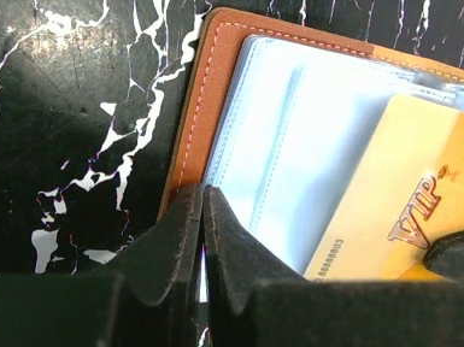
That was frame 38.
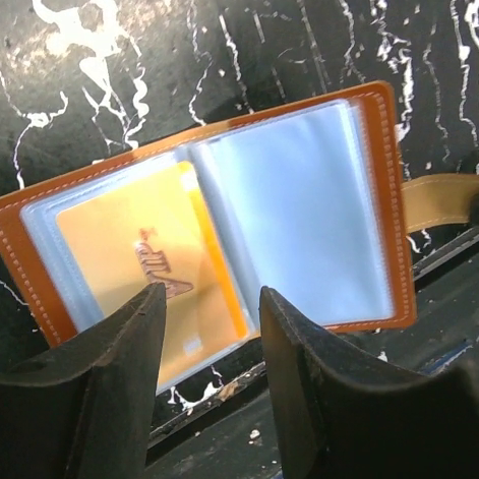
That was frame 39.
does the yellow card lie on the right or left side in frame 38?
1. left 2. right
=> 2
